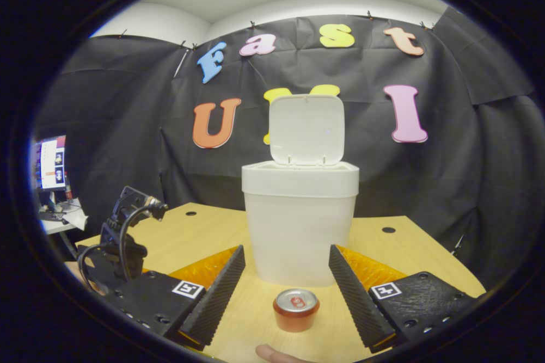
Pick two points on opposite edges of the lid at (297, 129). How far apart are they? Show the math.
Real size ≈ 18.8 cm
Edge pixels: (269, 129), (344, 129)
Size in pixels = 344 − 269 = 75 px
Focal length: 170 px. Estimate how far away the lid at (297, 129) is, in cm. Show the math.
Depth = focal length × real size ÷ size in pixels = 170 × 18.8 ÷ 75 = 42.6 cm
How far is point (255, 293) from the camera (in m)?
0.281
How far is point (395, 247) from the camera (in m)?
0.430
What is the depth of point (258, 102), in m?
0.774
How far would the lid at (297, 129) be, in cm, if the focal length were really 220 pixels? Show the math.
Depth = focal length × real size ÷ size in pixels = 220 × 18.8 ÷ 75 = 55.1 cm
